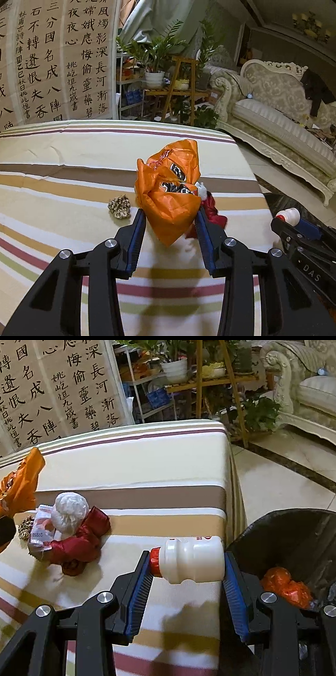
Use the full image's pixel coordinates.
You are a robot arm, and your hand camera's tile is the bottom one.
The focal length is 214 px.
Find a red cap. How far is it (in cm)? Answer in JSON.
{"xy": [155, 561], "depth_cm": 11.1}
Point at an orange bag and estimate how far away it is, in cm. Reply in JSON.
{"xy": [286, 587], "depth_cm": 25.2}
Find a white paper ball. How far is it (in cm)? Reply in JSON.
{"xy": [71, 508], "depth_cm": 17.0}
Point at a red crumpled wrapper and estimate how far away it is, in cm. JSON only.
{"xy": [80, 545], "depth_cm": 14.8}
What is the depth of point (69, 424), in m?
0.869
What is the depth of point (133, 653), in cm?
11.0
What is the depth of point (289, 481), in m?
1.106
